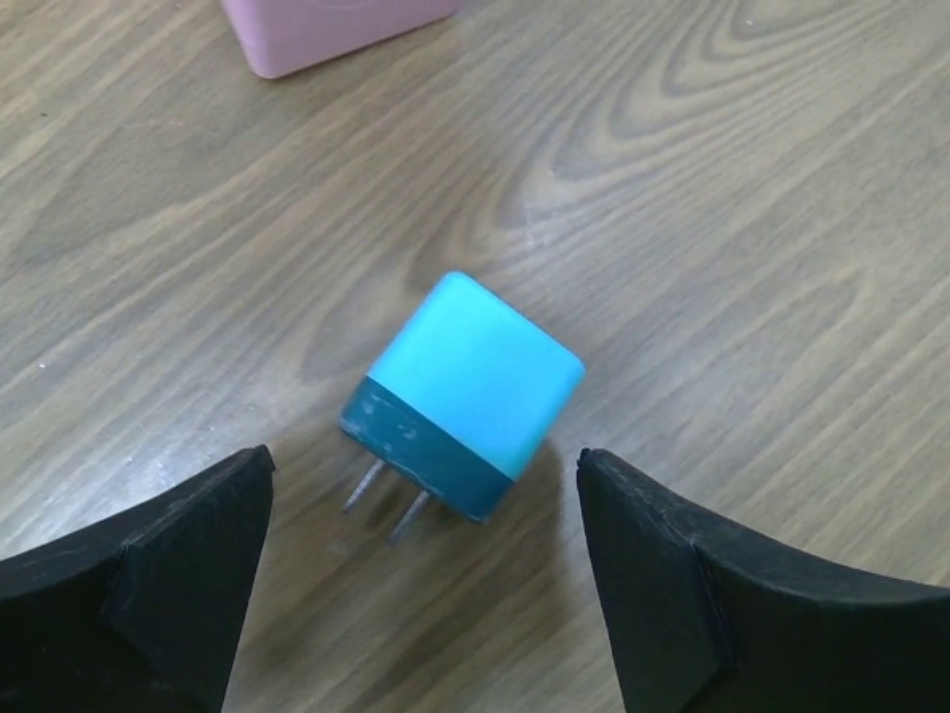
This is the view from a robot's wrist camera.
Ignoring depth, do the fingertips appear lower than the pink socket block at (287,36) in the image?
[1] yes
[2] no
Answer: 1
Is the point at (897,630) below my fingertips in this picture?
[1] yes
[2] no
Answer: 1
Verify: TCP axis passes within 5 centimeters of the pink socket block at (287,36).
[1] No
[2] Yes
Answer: 1
